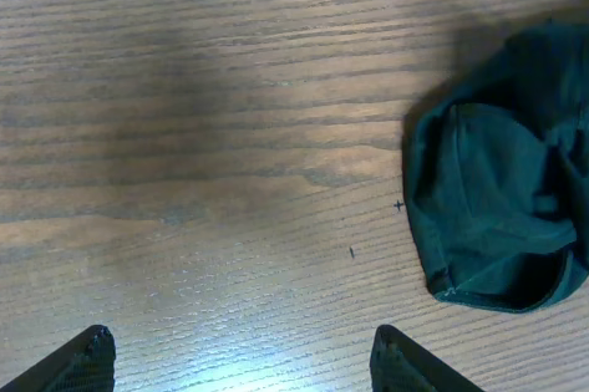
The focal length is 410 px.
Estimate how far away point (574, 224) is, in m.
0.185
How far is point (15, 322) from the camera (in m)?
0.194
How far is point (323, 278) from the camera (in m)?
0.216
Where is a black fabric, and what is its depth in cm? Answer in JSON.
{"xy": [519, 152], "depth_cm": 18.1}
